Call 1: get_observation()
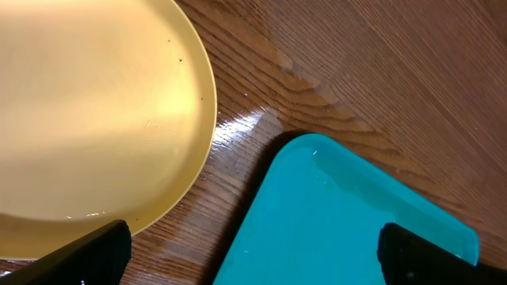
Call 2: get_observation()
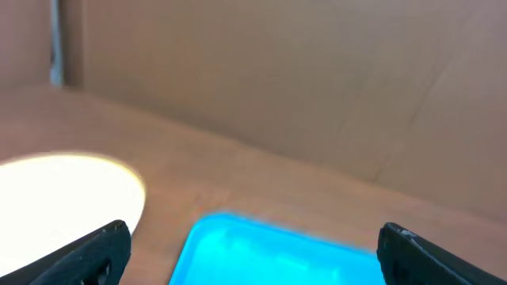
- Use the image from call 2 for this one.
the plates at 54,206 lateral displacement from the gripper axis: left: 0.24 m
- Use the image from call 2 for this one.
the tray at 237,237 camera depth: 0.35 m
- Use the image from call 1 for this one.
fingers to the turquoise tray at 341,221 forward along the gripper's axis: 0.15 m
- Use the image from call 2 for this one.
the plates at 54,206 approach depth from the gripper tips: 0.17 m
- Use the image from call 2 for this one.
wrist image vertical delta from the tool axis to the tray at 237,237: down: 0.19 m
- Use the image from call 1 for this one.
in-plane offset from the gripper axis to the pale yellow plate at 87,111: left: 0.11 m, up: 0.01 m
